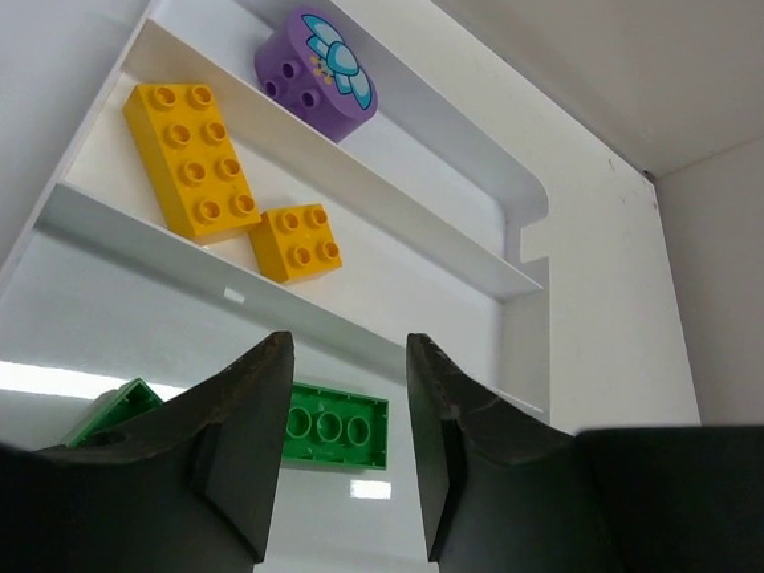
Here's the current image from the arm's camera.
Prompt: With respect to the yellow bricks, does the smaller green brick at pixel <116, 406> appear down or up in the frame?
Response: down

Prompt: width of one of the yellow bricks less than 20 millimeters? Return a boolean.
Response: false

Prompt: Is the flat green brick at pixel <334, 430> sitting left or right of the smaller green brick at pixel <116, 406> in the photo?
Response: right

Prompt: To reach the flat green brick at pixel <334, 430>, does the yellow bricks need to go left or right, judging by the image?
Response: right

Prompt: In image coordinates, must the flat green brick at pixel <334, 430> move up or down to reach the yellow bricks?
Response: up

